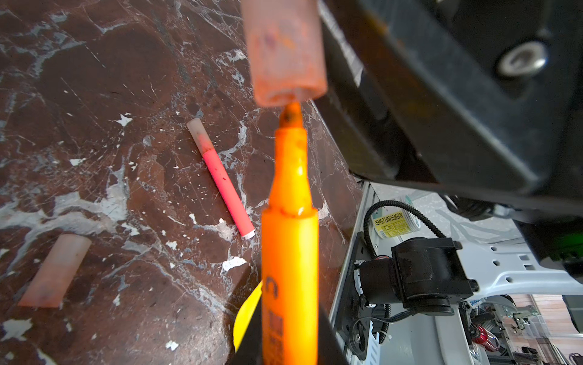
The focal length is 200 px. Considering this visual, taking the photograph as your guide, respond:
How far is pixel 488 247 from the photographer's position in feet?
0.858

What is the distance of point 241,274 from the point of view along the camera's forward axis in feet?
0.690

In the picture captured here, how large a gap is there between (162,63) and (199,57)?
0.060m

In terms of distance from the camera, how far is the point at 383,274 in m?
0.313

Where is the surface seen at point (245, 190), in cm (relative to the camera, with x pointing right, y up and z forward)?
(-5.6, -1.1, 25.4)

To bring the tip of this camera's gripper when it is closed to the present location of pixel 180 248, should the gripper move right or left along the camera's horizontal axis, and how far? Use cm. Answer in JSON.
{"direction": "left", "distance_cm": 9.4}

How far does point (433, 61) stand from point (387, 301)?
1.171ft

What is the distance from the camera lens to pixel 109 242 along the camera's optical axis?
0.474ft

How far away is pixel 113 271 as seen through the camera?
140 mm

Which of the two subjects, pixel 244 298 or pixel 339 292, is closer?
pixel 244 298

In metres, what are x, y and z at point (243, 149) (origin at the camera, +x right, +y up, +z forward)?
(-0.064, 0.040, 0.276)

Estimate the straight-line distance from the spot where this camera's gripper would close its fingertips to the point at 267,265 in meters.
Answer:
0.055

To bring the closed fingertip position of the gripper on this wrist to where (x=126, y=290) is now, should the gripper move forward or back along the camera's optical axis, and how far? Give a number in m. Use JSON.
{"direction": "forward", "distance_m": 0.048}

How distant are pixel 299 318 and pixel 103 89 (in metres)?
0.233

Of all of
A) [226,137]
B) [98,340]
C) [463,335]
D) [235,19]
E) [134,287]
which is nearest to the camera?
[98,340]

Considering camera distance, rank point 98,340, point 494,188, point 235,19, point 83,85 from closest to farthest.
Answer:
1. point 494,188
2. point 98,340
3. point 83,85
4. point 235,19

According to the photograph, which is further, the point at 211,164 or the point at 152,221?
the point at 211,164

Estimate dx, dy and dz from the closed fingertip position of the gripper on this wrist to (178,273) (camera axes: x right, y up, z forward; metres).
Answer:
(-0.092, -0.020, 0.075)

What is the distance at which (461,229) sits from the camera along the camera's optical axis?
0.551 metres

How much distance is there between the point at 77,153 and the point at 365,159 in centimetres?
19.7

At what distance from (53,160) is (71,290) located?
81mm

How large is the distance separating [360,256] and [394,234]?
0.510 ft

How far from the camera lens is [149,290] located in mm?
151

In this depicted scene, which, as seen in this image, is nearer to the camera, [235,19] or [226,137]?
[226,137]

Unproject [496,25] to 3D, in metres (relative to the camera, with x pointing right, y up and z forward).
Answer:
(0.051, 0.036, 0.051)

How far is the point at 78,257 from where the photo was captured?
12.3 centimetres

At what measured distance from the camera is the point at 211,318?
175 mm
